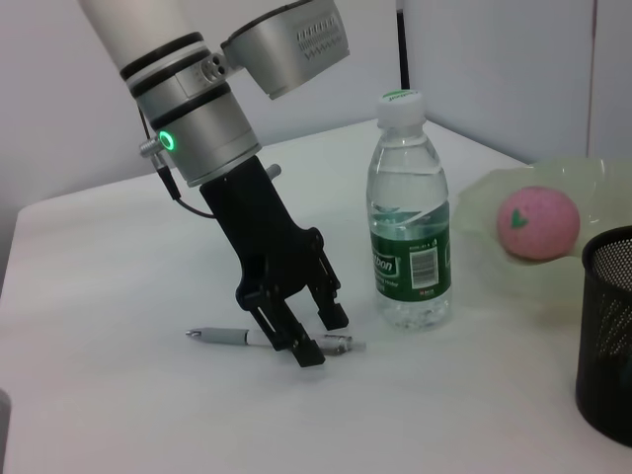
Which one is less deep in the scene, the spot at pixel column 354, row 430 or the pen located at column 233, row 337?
the spot at pixel column 354, row 430
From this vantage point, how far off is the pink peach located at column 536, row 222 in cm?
approx. 50.4 centimeters
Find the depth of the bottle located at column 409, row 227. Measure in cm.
approx. 42.1 centimeters
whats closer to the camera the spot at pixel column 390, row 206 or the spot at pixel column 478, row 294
the spot at pixel column 390, row 206
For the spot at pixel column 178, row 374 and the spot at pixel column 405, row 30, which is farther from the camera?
the spot at pixel column 405, row 30
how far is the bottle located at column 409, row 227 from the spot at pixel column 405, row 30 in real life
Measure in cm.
approx. 60.6 centimeters
